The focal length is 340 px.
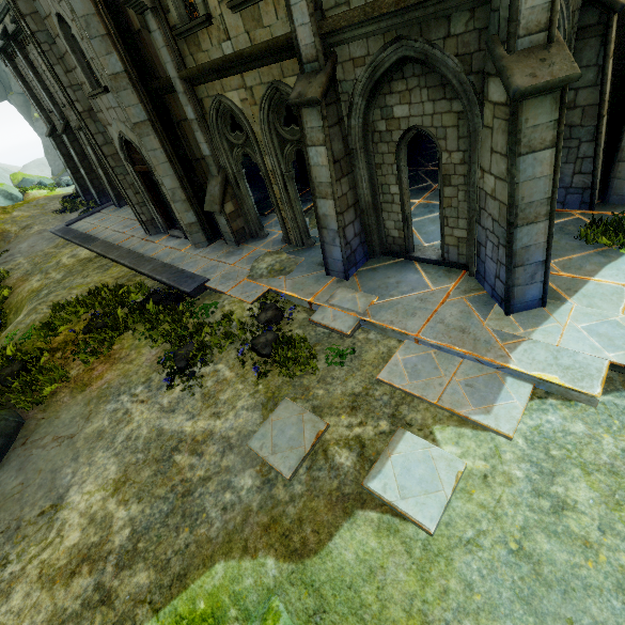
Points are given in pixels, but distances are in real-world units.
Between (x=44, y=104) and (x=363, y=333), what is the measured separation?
25.7 meters

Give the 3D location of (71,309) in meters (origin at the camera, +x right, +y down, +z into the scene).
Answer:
(-7.02, -0.12, 10.14)

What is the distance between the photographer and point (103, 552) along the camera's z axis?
5.25 m

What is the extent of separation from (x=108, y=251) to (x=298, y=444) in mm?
12859

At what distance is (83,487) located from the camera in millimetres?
6227

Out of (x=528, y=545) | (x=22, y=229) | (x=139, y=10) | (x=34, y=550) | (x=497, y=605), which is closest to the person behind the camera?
(x=497, y=605)

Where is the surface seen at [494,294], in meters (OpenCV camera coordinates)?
(3.49, -0.36, 6.45)

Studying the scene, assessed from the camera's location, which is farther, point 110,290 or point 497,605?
point 110,290

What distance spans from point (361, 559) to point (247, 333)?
504cm

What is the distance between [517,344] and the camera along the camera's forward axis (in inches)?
221

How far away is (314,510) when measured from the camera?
4.76 m

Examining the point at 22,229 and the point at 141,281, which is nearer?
the point at 141,281

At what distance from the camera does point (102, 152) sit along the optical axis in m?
12.7

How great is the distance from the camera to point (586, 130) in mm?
7167

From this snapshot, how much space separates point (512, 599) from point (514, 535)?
60cm

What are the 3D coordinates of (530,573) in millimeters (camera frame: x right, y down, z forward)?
(2312, 2752, 3643)

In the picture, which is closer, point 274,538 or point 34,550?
point 274,538

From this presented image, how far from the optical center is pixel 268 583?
172 inches

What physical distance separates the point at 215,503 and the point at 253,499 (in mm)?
650

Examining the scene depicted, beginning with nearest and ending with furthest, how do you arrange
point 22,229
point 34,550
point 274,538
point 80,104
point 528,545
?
1. point 528,545
2. point 274,538
3. point 34,550
4. point 80,104
5. point 22,229

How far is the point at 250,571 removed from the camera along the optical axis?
457 cm

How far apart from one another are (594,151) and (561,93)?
13.8 feet

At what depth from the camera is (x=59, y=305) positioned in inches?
409
